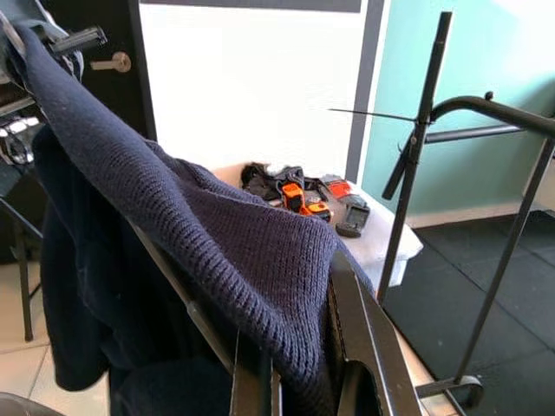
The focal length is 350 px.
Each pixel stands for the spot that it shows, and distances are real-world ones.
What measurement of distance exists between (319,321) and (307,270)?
11 millimetres

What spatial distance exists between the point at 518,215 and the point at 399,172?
0.31m

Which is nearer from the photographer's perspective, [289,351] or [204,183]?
[289,351]

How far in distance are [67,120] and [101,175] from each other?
0.04 metres

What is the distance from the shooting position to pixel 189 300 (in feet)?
0.27

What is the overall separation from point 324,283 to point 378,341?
0.050ft

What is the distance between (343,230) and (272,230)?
3.519 ft

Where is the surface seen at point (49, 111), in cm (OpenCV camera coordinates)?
(-7.8, -3.1, 12.0)

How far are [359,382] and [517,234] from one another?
84.1 centimetres

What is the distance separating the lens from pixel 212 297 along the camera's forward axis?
0.07 m

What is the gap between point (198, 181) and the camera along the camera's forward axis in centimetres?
12.5

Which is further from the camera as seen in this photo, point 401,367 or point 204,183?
point 204,183

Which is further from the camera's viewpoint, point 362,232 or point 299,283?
point 362,232

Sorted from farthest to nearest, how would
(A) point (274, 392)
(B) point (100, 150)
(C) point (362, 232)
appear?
(C) point (362, 232), (B) point (100, 150), (A) point (274, 392)

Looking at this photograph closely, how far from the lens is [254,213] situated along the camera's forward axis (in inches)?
3.48

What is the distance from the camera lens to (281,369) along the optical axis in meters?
0.06

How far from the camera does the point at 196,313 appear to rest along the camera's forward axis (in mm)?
81

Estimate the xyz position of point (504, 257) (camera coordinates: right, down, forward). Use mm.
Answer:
(481, 119, 740)

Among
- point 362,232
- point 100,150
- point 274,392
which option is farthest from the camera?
point 362,232

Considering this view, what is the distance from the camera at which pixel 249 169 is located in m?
1.32

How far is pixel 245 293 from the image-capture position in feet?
0.21

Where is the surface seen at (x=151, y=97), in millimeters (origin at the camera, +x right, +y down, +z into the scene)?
(-419, -348, 1164)

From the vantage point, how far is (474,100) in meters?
0.46
